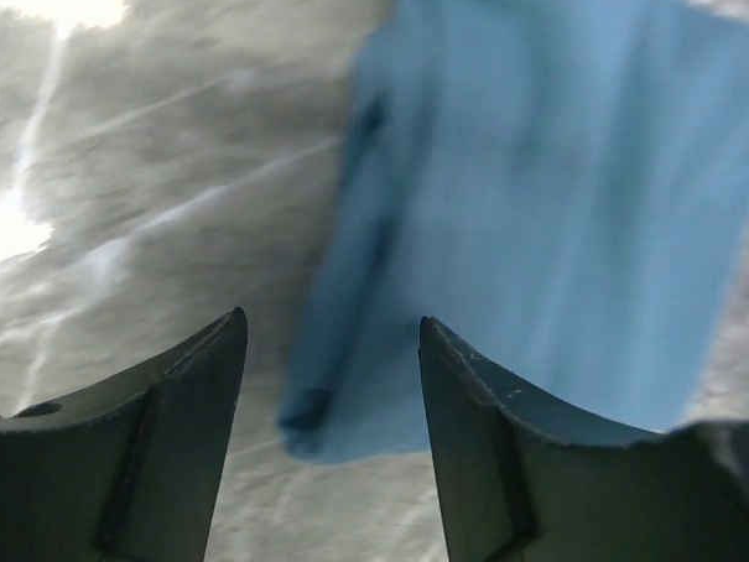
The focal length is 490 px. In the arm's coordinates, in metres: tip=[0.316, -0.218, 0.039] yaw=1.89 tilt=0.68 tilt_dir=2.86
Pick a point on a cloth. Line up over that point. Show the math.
Cloth: pixel (544, 193)
Spot straight below the gripper: (307, 298)
Error right in the picture ≈ 0.081 m
Error up in the picture ≈ 0.035 m
Picture right, in the arm's axes = (cos(yaw), sin(yaw)) = (cos(1.89), sin(1.89)) = (-0.314, 0.949)
Picture up, in the arm's axes = (-sin(yaw), cos(yaw)) = (-0.949, -0.314)
Move = error right · picture right + error up · picture up = 0.081 · (-0.314, 0.949) + 0.035 · (-0.949, -0.314) = (-0.059, 0.066) m
New position = tip + move = (0.316, -0.218) + (-0.059, 0.066) = (0.257, -0.152) m
Distance to move = √((-0.059)² + 0.066²) = 0.089 m
Already lined up (within 0.02 m)? 0.089 ≥ 0.02, so no
